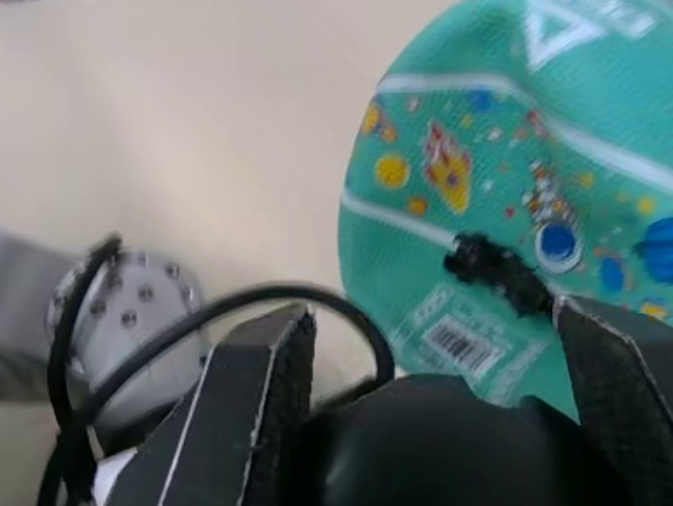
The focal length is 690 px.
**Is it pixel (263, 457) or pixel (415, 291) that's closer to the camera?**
Pixel (263, 457)

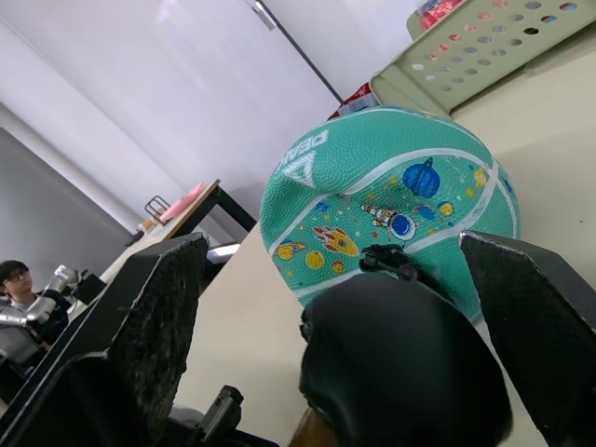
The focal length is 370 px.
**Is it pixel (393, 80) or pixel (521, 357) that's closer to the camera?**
Pixel (521, 357)

